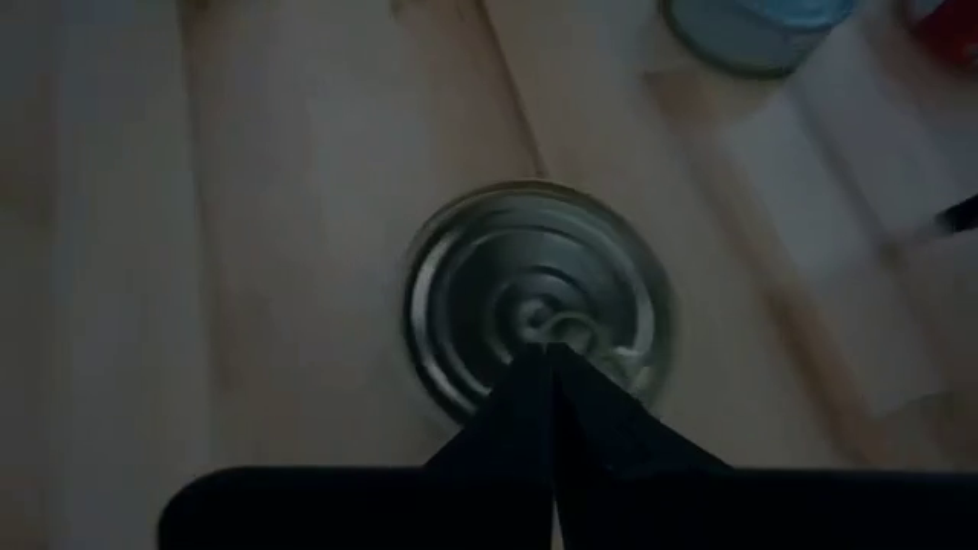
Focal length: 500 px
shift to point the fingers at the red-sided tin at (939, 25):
right 228 millimeters, then up 90 millimeters
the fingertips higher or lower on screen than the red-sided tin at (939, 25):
lower
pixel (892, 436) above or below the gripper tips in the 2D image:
below
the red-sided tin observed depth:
267 millimeters
